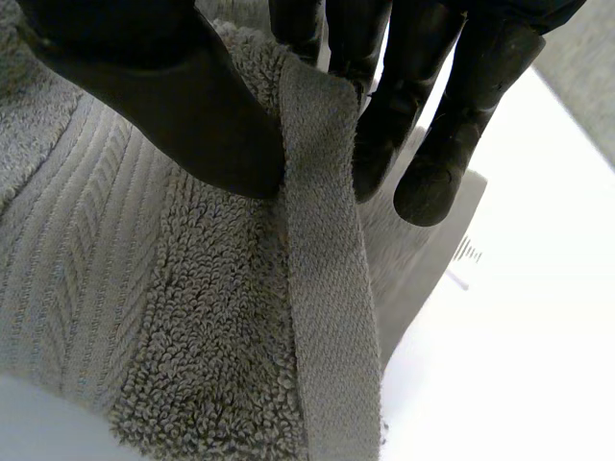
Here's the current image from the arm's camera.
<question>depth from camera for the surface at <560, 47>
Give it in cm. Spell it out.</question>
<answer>Fifty-one centimetres.</answer>
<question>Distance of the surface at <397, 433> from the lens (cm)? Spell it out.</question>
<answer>Twenty-eight centimetres.</answer>
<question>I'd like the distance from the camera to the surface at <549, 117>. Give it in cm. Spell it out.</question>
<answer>Forty-seven centimetres.</answer>
